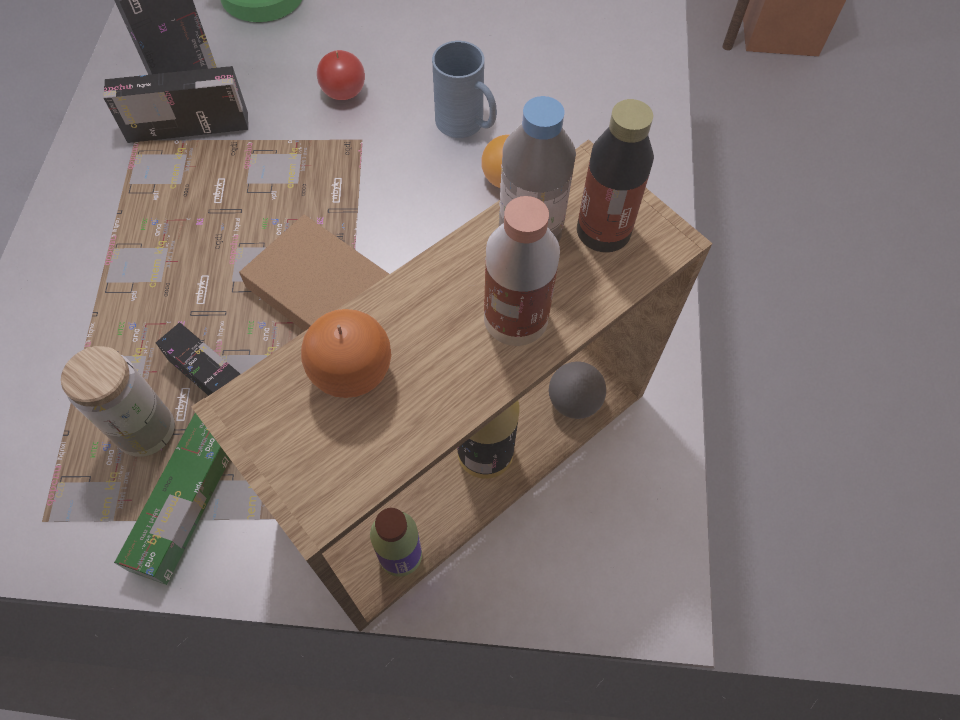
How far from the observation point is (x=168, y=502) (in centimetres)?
86.1

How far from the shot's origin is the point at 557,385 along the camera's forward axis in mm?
905

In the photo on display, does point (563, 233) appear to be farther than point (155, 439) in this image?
No

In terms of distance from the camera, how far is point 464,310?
66.0 cm

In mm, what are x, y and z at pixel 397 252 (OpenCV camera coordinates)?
(-110, -144, 1067)

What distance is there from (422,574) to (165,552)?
27.1 centimetres

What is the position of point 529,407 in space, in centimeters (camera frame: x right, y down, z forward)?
(5.9, 5.7, 95.1)

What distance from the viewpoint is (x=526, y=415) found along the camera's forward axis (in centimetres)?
94.6

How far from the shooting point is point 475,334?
650 millimetres

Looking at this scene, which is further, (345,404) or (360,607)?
(360,607)

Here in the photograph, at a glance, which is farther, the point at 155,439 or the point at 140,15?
the point at 140,15

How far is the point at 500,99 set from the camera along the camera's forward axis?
47.19 inches

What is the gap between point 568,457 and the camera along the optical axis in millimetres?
935

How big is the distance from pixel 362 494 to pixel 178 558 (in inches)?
15.38

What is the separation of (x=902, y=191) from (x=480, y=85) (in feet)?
4.381

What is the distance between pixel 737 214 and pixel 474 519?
1.292 m

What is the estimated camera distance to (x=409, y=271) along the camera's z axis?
26.66 inches
